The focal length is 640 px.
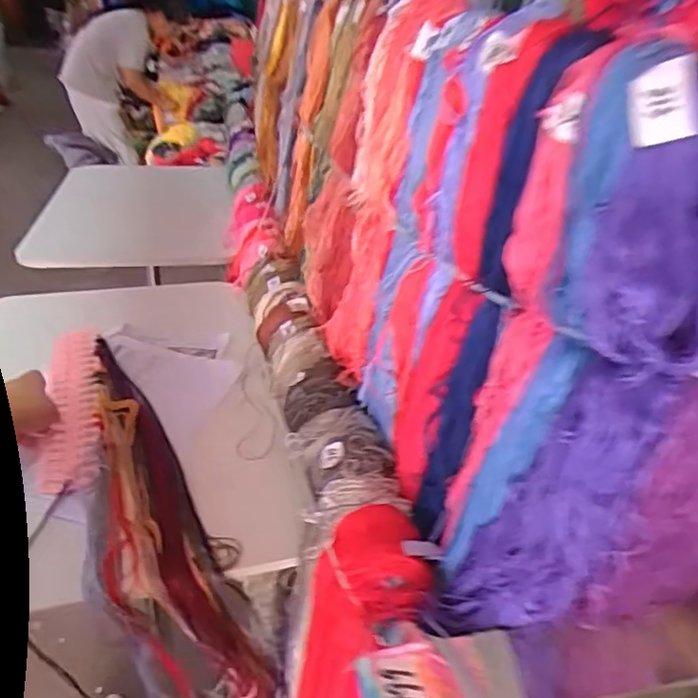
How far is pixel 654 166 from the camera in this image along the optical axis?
25.4 centimetres

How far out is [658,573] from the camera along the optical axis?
35.9 cm

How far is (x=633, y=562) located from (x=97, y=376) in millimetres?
603

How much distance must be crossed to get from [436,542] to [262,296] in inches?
19.44

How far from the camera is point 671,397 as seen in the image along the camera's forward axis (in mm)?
316

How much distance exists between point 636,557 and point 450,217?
0.233m

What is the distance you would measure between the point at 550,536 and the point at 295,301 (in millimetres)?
511

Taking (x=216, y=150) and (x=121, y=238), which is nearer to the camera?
(x=121, y=238)

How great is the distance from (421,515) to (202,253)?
805 millimetres

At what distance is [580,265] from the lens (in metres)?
0.302

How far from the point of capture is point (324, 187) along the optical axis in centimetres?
70.0

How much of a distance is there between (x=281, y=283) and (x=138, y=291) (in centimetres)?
25.8

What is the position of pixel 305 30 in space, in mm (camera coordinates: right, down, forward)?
(-64, -464, 935)

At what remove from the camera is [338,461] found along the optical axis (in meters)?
0.534

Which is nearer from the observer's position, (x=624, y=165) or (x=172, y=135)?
(x=624, y=165)

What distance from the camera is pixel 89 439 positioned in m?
0.661

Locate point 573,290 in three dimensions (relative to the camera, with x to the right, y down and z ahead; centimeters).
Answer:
(10.9, -2.8, 31.0)

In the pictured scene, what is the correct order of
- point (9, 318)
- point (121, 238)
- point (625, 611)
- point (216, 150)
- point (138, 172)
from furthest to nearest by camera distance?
point (216, 150), point (138, 172), point (121, 238), point (9, 318), point (625, 611)

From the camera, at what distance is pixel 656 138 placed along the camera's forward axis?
248mm

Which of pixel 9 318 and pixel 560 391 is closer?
pixel 560 391

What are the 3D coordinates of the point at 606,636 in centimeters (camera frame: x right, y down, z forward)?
(16.1, 18.0, 40.0)

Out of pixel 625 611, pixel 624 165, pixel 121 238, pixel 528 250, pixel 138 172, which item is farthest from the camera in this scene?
pixel 138 172

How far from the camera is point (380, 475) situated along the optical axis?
0.518 meters
